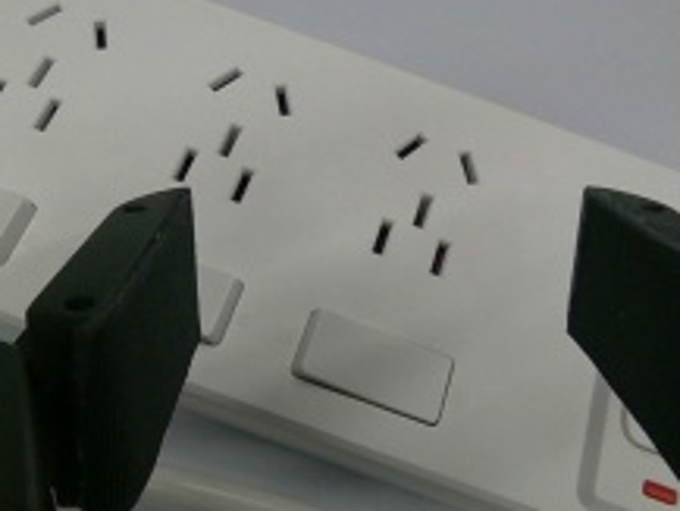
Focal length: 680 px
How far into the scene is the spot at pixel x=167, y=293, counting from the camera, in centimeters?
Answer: Looks like 8.8 cm.
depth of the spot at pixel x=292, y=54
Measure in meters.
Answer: The camera is 0.156 m from the spot at pixel x=292, y=54.
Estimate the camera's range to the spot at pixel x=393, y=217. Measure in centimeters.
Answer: Estimated at 14.5 cm.
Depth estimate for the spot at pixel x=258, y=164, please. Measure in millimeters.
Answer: About 146 mm from the camera.
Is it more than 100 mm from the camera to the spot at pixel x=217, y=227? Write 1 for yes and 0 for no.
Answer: 1
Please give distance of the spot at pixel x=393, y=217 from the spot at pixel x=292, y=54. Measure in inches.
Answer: Roughly 1.8 in.
